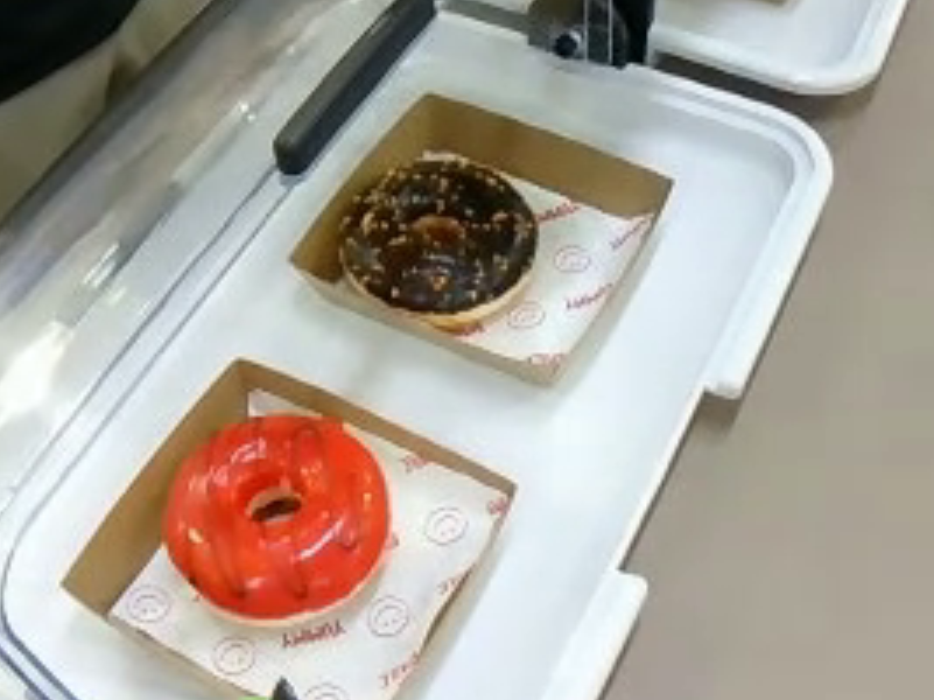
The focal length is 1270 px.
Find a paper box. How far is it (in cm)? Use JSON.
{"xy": [596, 243], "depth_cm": 61.5}
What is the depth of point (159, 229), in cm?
38.6
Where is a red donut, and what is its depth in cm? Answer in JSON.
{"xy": [278, 509], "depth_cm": 50.2}
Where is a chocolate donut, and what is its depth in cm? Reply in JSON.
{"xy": [442, 243], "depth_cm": 59.1}
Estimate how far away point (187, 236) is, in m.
0.385
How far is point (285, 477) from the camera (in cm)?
50.3
